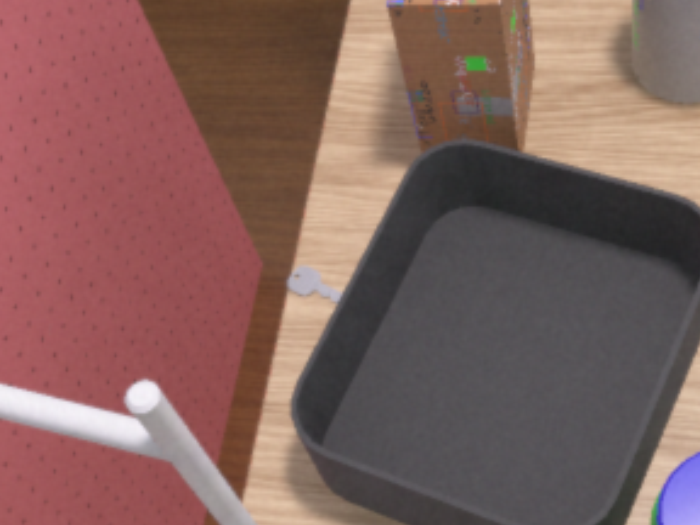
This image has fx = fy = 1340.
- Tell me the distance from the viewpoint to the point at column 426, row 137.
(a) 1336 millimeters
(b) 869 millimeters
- b
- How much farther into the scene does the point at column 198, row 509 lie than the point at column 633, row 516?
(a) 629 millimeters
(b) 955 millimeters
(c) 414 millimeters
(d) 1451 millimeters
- b
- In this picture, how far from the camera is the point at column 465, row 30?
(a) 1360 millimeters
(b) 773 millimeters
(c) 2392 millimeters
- b
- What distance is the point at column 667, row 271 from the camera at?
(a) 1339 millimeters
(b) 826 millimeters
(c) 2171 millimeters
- b
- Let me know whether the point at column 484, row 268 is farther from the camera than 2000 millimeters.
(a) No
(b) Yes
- a
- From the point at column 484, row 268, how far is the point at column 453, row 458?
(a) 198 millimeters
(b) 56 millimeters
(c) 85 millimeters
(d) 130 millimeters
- d
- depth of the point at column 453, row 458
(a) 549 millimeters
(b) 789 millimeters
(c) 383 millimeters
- b
